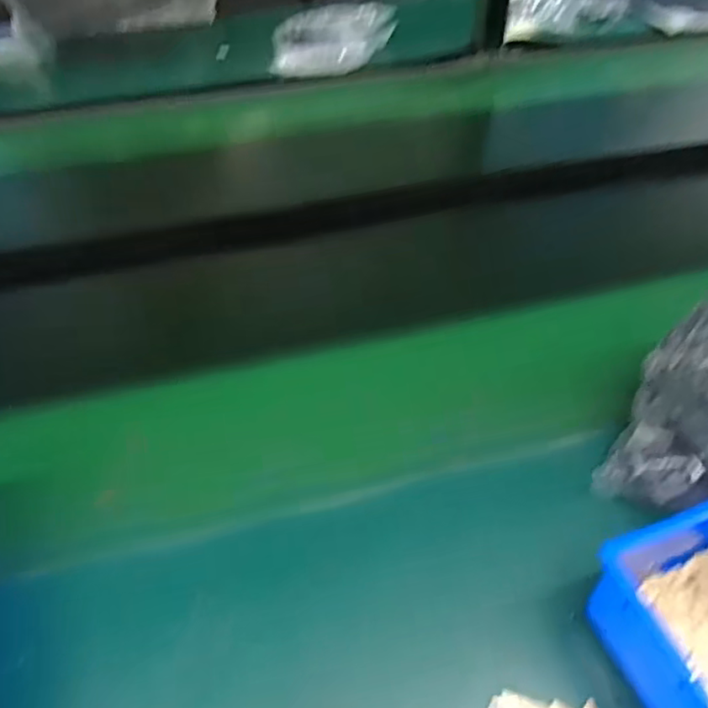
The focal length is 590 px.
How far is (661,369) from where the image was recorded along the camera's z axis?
389 mm

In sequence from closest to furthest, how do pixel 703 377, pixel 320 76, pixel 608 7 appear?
pixel 703 377
pixel 320 76
pixel 608 7

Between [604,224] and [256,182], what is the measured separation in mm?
668

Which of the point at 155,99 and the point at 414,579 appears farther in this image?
the point at 155,99

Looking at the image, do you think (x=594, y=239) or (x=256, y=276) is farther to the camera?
(x=256, y=276)

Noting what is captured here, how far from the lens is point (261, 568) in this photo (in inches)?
14.76

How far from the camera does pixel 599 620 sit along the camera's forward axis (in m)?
0.316

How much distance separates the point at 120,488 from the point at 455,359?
1.278 feet

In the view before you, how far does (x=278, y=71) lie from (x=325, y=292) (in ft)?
1.064

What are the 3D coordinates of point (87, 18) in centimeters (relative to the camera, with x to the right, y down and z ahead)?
(-44.0, -55.5, 97.8)

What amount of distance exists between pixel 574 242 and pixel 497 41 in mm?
394

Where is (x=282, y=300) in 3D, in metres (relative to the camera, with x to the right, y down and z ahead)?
(-0.112, -0.083, 0.920)

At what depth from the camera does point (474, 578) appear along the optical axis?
0.377 metres

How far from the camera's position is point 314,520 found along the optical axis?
40.2 cm

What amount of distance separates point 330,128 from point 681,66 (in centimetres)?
64.2

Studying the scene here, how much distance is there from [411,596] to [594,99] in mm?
1135

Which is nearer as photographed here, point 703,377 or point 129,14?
point 703,377

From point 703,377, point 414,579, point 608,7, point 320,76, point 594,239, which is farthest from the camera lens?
point 608,7

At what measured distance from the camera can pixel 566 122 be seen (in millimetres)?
1226

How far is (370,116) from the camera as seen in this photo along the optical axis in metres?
0.988

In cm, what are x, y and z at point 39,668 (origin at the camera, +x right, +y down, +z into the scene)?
(-16.7, 16.7, 31.3)

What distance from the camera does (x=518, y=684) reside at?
1.117 ft

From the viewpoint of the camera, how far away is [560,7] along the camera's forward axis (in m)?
1.023
